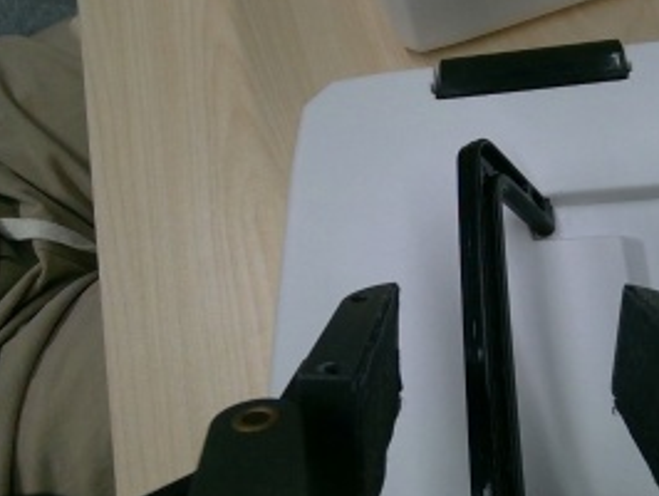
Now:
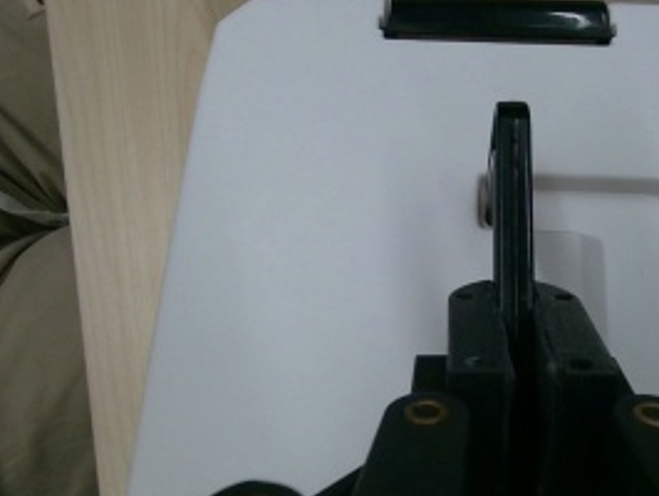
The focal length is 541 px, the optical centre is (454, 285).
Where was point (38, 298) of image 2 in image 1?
[97, 332]
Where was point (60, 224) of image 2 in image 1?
hidden
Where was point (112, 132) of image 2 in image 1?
[142, 141]
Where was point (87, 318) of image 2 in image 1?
[113, 344]
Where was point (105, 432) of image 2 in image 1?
[128, 475]
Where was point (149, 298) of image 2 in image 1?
[177, 317]
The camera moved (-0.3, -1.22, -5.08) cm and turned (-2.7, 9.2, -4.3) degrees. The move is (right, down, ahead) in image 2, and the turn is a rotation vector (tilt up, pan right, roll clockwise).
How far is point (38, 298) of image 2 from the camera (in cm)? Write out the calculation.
Same point in image 1: (97, 332)
Lens distortion: small
With the camera's turn undone = (97, 332) rotated by (2.7, -9.2, 4.3) degrees = (-45, 277)
Parallax in x = -45 − 38 = -83 px
Pixels from centre = -45 − 454 = -499 px
Depth = (focal length × move right − pixels from centre × move ahead) ÷ parallax = (541 × (-0.3) − (-499) × (-5.08)) ÷ (-83) = (-162.3 − 2534.92) ÷ (-83) = -2697.22 ÷ (-83) = 32.5 cm
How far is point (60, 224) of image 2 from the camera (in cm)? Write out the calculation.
Same point in image 1: hidden, so can't triangulate
Depth by eye ≈ 38.8 cm
